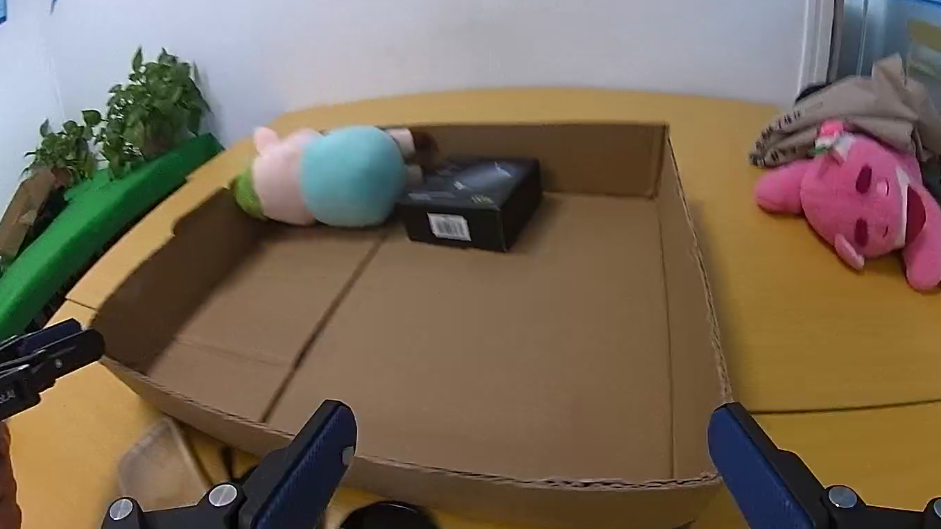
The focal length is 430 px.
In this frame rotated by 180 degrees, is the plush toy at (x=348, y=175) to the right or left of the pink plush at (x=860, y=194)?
Right.
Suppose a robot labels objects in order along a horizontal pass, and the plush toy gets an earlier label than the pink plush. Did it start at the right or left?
Left.
